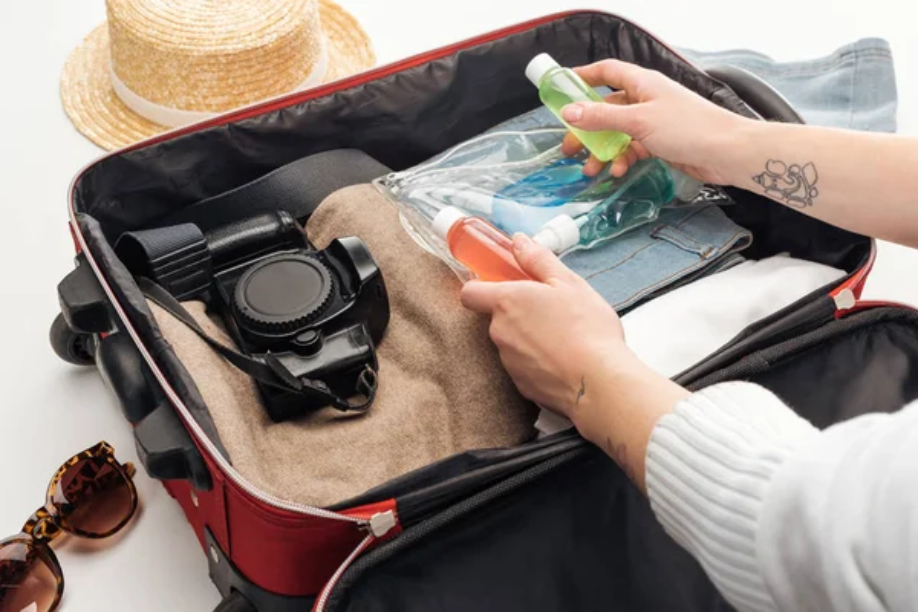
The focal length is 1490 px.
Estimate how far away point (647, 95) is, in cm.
107.3
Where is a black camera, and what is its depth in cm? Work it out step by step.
Location: (279, 303)
Endpoints: (129, 233), (377, 364)
Size in the image = √((377 − 129)² + (364 − 233)²) = 280 px
Actual size ≈ 18.8 cm
Distance from the camera = focal length × actual size ÷ size in the image = 1490 × 18.8 ÷ 280 = 100.0 cm
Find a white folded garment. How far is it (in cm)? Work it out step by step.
Location: (710, 315)
Endpoints: (536, 423), (820, 263)
Size in the image = √((820 − 536)² + (423 − 263)²) = 326 px
Actual size ≈ 22.7 cm
Distance from the camera = focal length × actual size ÷ size in the image = 1490 × 22.7 ÷ 326 = 103.8 cm
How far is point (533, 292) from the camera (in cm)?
95.9
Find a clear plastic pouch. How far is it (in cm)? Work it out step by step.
Location: (537, 190)
Endpoints: (375, 184), (727, 196)
Size in the image = √((727 − 375)² + (196 − 184)²) = 352 px
Actual size ≈ 26.3 cm
Distance from the camera = focal length × actual size ÷ size in the image = 1490 × 26.3 ÷ 352 = 111.3 cm
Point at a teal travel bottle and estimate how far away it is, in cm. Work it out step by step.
Location: (621, 207)
Endpoints: (543, 245), (690, 176)
Size in the image = √((690 − 543)² + (245 − 176)²) = 162 px
Actual size ≈ 12.1 cm
Distance from the camera = focal length × actual size ÷ size in the image = 1490 × 12.1 ÷ 162 = 111.3 cm
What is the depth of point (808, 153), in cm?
101.8
